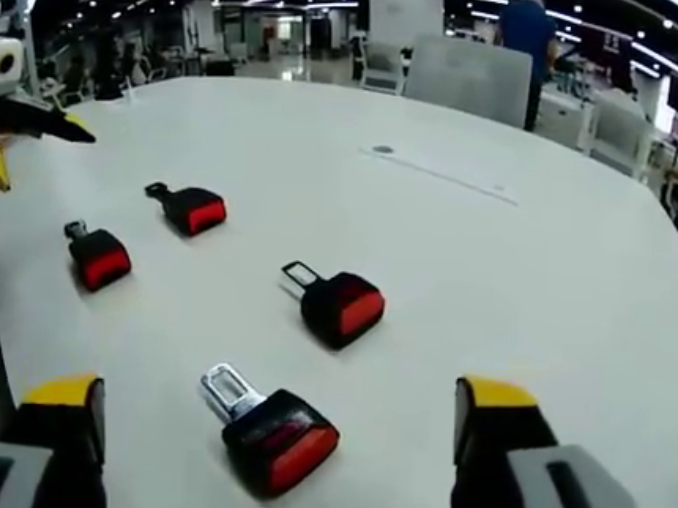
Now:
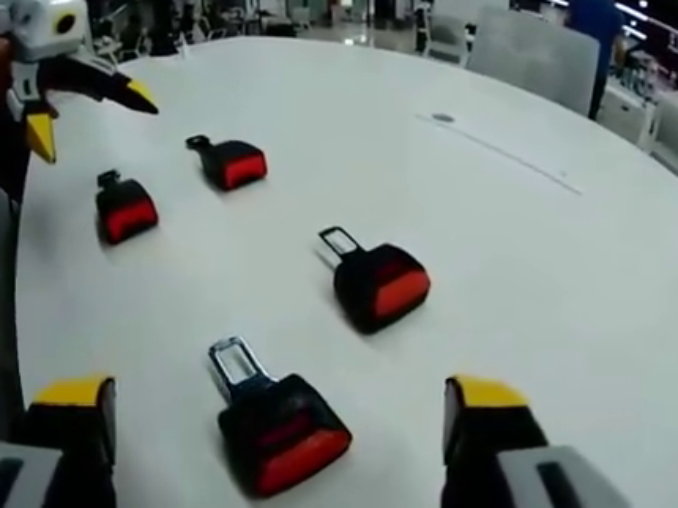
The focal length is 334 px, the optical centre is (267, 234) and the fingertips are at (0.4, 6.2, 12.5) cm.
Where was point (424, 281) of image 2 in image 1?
[380, 301]
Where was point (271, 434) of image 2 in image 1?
[271, 438]
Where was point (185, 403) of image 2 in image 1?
[186, 427]
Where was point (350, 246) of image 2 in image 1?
[311, 278]
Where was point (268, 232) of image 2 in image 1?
[235, 271]
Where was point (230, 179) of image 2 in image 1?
[194, 224]
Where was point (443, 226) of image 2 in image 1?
[391, 251]
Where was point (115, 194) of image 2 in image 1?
[88, 245]
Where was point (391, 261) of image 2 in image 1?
[350, 286]
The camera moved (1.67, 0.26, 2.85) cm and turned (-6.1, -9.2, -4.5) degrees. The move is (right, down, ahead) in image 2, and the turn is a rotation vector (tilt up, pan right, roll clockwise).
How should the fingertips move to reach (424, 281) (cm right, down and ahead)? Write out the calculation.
Match in image 1: (380, 301)
Lens distortion: too large to triangulate
Depth by eye ≈ 18.4 cm
Right of the camera ≈ 9.5 cm
Down from the camera ≈ 2.8 cm
From the fingertips = (right, down, depth) - fingertips = (9.5, 2.8, 18.4) - (0.4, 6.2, 12.5) = (9.1, -3.4, 5.9) cm
Is that point where the fingertips would close? no
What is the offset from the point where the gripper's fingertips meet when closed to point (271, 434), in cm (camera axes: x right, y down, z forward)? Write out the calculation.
Match in image 1: (271, 438)
Lens distortion: significant, but it mostly cancels in the depth
Without the rotation = (271, 438) rotated by (6.1, 9.2, 4.5) degrees = (309, 396)
Disparity in x = 309 - 271 = 38 px
Pixels from centre = 309 - 267 = 42 px
Depth = (focal length × move right - pixels from centre × move ahead) / disparity = (334 × 1.67 - 42 × 2.85) / 38 = (557.78 - 119.7) / 38 = 438.08 / 38 = 11.5 cm
Right of the camera ≈ 0.2 cm
Down from the camera ≈ 7.9 cm
From the fingertips = (right, down, depth) - fingertips = (0.2, 7.9, 11.5) - (0.4, 6.2, 12.5) = (-0.2, 1.7, -1.0) cm
Is that point where the fingertips would close? maybe
